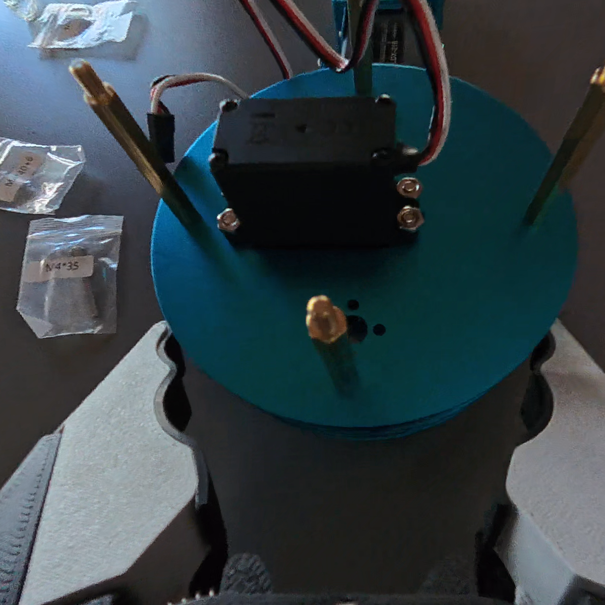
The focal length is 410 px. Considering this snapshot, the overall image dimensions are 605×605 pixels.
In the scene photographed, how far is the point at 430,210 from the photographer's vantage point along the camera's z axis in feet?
0.379

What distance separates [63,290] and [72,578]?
0.158 metres

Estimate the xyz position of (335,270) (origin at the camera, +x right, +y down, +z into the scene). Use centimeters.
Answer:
(1.0, -0.8, 11.3)

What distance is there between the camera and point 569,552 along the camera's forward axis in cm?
5.2

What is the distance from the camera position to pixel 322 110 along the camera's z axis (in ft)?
0.331

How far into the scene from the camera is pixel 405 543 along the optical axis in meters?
0.126

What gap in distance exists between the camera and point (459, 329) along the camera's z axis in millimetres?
99

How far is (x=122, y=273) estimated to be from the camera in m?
0.199

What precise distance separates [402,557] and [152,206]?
0.188 metres

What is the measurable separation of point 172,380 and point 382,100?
0.083 meters

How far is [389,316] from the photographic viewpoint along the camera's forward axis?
0.342 feet

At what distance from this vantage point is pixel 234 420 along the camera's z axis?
15.8 cm

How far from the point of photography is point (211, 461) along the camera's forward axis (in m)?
0.153

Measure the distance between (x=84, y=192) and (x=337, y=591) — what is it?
214 millimetres

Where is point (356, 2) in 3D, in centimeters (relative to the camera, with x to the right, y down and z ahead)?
(1.5, -7.6, 11.3)

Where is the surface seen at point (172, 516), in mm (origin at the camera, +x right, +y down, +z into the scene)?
(-21, 36, 68)
